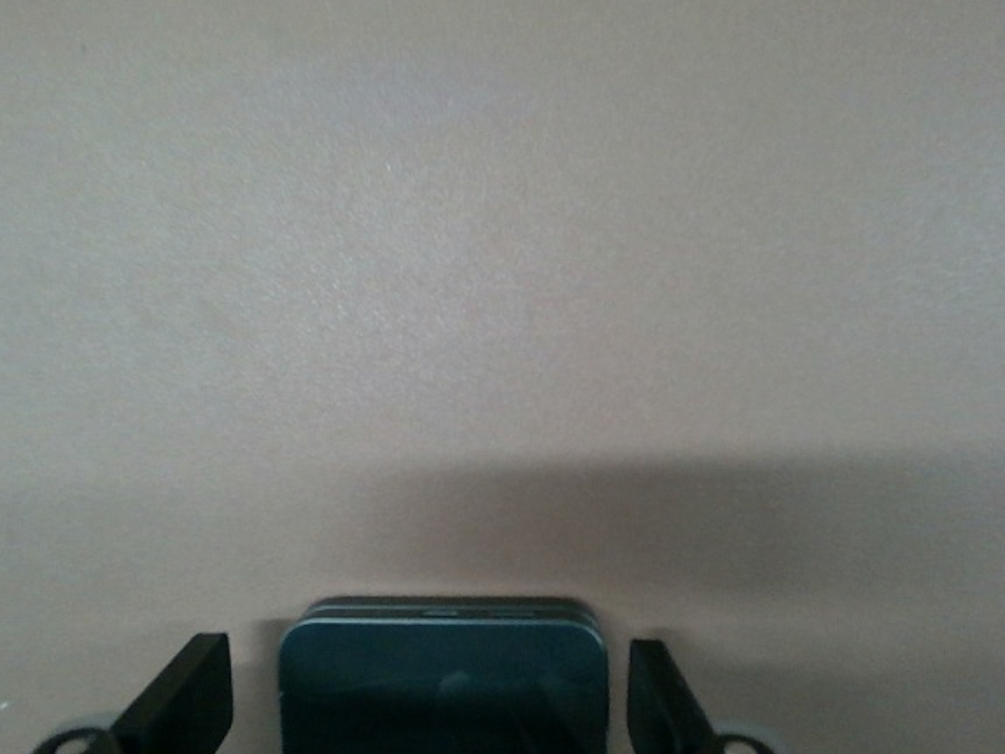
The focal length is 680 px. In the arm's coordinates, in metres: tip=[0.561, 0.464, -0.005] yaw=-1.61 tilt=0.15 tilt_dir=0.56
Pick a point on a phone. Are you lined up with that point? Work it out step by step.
Phone: at (442, 712)
Going straight down, the gripper lands at: (436, 655)
Error right in the picture ≈ 0.004 m
Error up in the picture ≈ -0.005 m
Picture right, in the arm's axes = (cos(yaw), sin(yaw)) = (cos(-1.61), sin(-1.61)) = (-0.039, -0.999)
Picture up, in the arm's axes = (-sin(yaw), cos(yaw)) = (0.999, -0.039)
Move = error right · picture right + error up · picture up = 0.004 · (-0.039, -0.999) + (-0.005) · (0.999, -0.039) = (-0.005, -0.004) m
Target = tip + move = (0.561, 0.464) + (-0.005, -0.004) = (0.556, 0.460) m
Distance to move = √((-0.005)² + (-0.004)²) = 0.006 m
Lined up (within 0.02 m)? 0.006 < 0.02, so yes
